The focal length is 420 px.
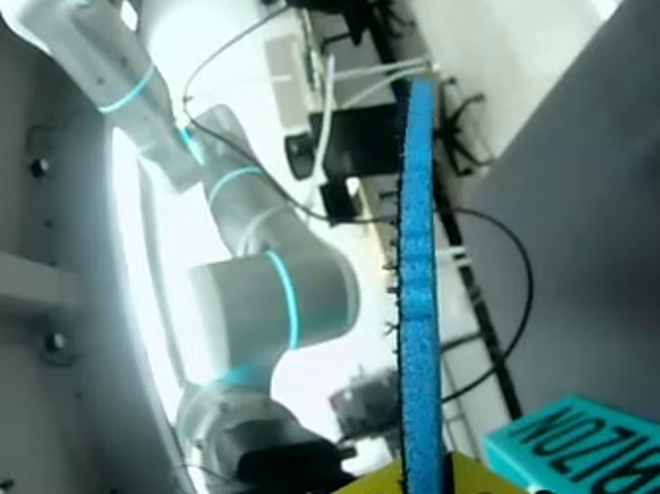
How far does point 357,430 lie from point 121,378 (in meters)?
1.837

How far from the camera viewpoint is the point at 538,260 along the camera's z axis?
532mm

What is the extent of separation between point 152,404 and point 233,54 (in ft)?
10.108

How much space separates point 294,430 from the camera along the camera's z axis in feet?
0.807

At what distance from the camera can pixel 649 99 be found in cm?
24.8

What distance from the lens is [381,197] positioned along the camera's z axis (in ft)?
8.560

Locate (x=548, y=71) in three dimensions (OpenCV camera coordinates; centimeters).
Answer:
(83.6, -75.2, 142.6)

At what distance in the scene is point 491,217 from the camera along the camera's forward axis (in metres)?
0.659

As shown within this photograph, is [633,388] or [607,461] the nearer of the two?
[607,461]

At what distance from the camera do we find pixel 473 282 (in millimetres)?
3041

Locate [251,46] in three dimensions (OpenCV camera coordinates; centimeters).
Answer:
(-85.4, -192.4, 366.4)

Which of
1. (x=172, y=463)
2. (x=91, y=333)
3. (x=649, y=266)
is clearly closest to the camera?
(x=649, y=266)

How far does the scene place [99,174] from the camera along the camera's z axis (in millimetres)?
3198

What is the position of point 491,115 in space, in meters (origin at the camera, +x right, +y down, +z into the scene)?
(0.821, -0.728, 2.028)

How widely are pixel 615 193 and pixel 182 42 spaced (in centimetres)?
429.0

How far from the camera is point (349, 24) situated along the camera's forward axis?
294.2cm

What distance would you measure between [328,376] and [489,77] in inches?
88.03

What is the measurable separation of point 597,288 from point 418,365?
426mm

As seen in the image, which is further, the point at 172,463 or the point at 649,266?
the point at 172,463

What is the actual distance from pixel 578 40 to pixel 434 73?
1.561 meters

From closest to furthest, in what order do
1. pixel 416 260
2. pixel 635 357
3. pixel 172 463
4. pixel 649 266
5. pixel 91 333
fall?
1. pixel 416 260
2. pixel 649 266
3. pixel 635 357
4. pixel 172 463
5. pixel 91 333

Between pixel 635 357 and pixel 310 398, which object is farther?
pixel 310 398

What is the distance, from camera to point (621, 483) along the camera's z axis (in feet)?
0.846
